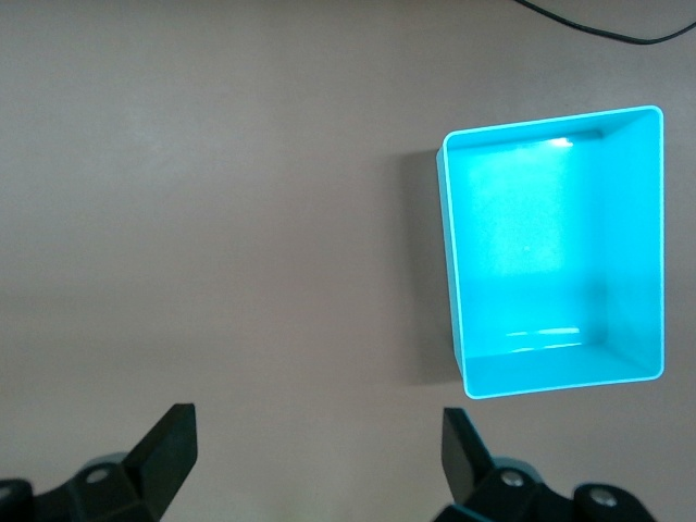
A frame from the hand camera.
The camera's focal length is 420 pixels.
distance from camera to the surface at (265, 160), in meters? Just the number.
0.574

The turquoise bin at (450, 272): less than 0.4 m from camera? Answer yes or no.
no

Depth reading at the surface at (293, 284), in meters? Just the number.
0.602

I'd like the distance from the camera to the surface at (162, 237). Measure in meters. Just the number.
0.596

